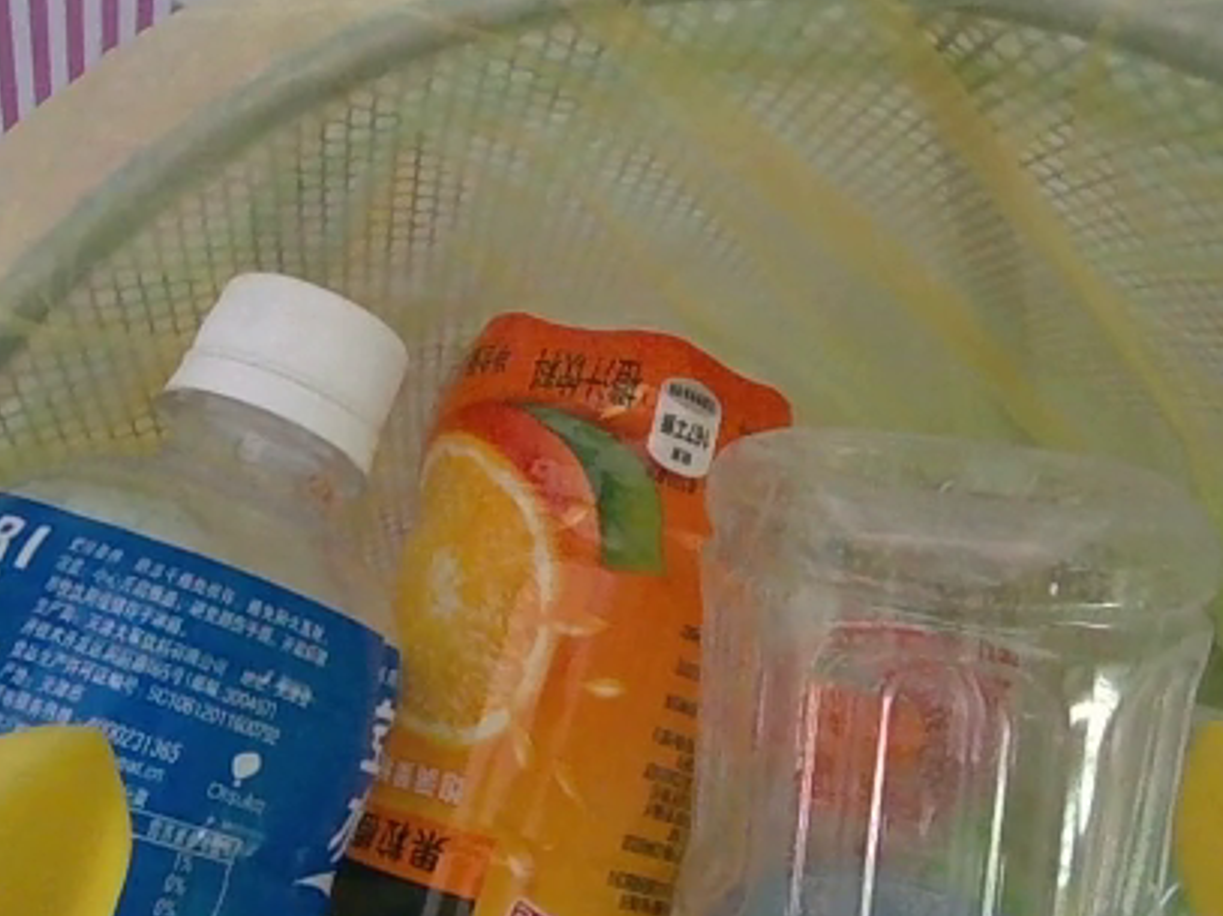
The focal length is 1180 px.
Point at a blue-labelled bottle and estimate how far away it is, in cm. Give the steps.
Position in the image: (169, 599)
Endpoints: (22, 485), (359, 811)
Size in the image = √((359 − 22)² + (811 − 485)²) = 469 px
True size ≈ 5.8 cm
Distance = focal length × true size / size in the image = 1180 × 5.8 / 469 = 14.6 cm
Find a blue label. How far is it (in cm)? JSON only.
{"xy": [238, 698], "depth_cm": 13.6}
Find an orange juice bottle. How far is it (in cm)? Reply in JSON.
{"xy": [506, 884], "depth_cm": 15.9}
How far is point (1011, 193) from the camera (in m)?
0.154
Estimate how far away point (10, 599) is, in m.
0.133
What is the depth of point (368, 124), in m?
0.163
